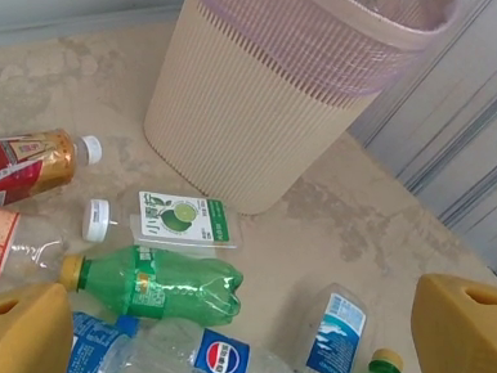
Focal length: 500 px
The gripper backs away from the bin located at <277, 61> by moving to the left.
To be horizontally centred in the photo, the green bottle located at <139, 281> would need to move right.
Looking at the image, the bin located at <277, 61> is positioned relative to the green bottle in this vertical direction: up.
